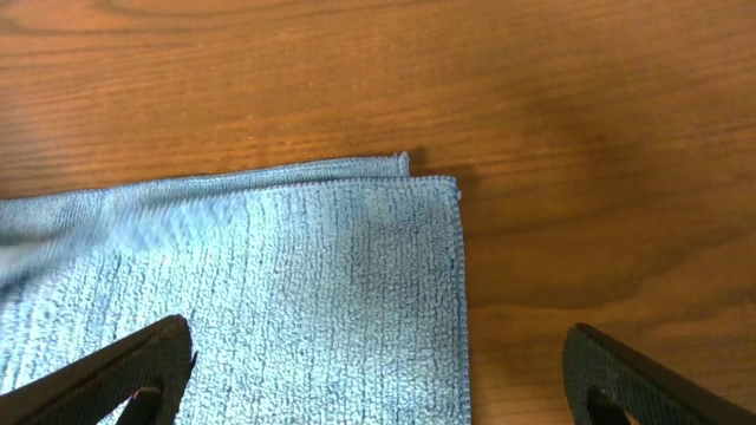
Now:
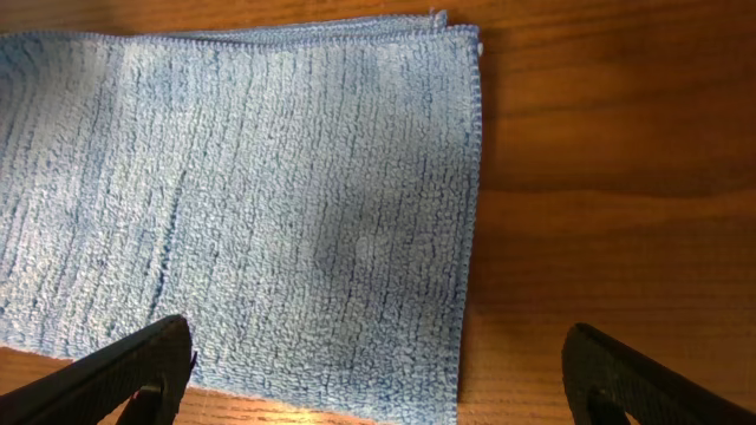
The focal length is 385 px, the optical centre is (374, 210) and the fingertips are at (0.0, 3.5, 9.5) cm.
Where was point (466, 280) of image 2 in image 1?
[468, 390]
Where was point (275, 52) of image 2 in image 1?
[268, 195]
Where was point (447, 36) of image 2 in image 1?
[428, 183]
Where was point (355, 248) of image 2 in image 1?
[364, 369]
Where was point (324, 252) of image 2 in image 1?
[335, 376]
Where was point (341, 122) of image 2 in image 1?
[339, 254]
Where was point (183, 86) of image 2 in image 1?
[186, 230]
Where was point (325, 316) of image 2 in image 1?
out of view
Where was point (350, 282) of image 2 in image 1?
[362, 403]
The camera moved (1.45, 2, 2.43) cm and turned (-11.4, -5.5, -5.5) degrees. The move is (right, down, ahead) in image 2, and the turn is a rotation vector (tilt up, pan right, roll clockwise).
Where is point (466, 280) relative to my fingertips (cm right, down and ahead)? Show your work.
Same point in image 1: (468, 390)
Lens distortion: small
Corrected for the turn = (468, 390) rotated by (11.4, 5.5, 5.5) degrees = (486, 316)
Shift in y = 316 - 280 = 36 px
Pixels from centre = 316 - 210 = 106 px
Depth = (focal length * move down - pixels from centre * move ahead) / shift = (385 * 2 - 106 * 2.43) / 36 = (770 - 257.58) / 36 = 512.42 / 36 = 14.2 cm
Right of the camera = (x - centre x) * depth / focal length = (466 - 374) * 14.2 / 385 = 3.4 cm
Down from the camera = (y - centre y) * depth / focal length = (280 - 210) * 14.2 / 385 = 2.6 cm
From the fingertips = (right, down, depth) - fingertips = (3.4, 2.6, 14.2) - (0.0, 3.5, 9.5) = (3.4, -0.9, 4.7) cm
Between the fingers? no
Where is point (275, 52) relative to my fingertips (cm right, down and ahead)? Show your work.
Same point in image 1: (268, 195)
Lens distortion: small
Corrected for the turn = (268, 195) rotated by (11.4, 5.5, 5.5) degrees = (310, 109)
Shift in y = 109 - 52 = 57 px
Pixels from centre = 109 - 210 = -101 px
Depth = (focal length * move down - pixels from centre * move ahead) / shift = (385 * 2 - (-101) * 2.43) / 57 = (770 - (-245.43)) / 57 = 1015.43 / 57 = 17.8 cm
Right of the camera = (x - centre x) * depth / focal length = (275 - 374) * 17.8 / 385 = -4.6 cm
Down from the camera = (y - centre y) * depth / focal length = (52 - 210) * 17.8 / 385 = -7.3 cm
From the fingertips = (right, down, depth) - fingertips = (-4.6, -7.3, 17.8) - (0.0, 3.5, 9.5) = (-4.6, -10.8, 8.3) cm
Between the fingers? no
